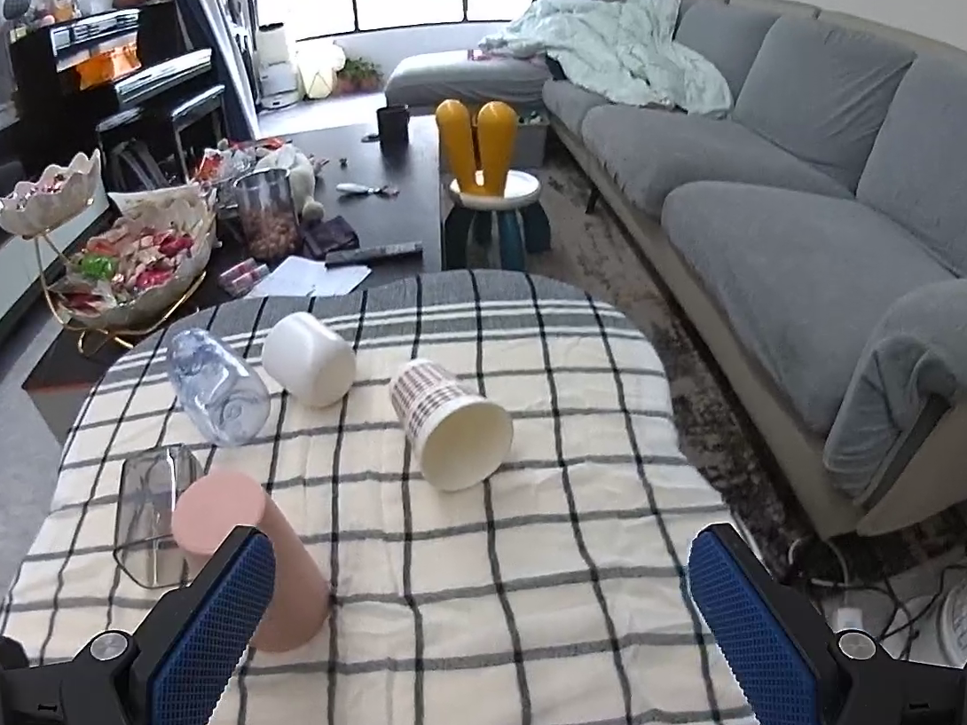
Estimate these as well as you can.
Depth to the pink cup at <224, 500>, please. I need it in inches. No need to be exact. 10 in
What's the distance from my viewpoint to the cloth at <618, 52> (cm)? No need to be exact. 192 cm
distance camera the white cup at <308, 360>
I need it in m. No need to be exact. 0.43 m
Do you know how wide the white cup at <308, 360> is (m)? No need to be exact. 0.09 m
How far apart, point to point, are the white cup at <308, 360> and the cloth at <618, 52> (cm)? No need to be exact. 213 cm
